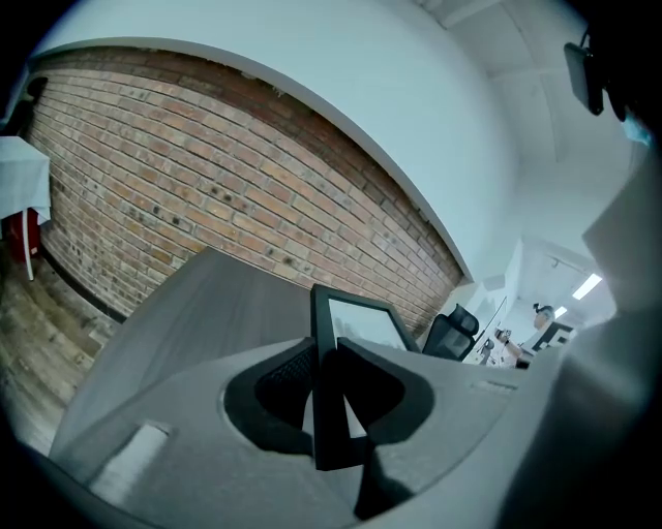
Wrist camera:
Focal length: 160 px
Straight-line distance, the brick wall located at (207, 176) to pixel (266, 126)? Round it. 12 in.
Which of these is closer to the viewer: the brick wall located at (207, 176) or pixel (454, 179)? The brick wall located at (207, 176).
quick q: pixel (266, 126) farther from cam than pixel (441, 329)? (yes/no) No.
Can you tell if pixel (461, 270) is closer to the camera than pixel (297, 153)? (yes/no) No.
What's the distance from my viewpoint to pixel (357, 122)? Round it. 17 in.
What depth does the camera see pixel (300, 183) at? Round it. 23 in.
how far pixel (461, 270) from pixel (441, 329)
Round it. 25 in.
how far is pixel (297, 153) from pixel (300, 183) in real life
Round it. 5 in.
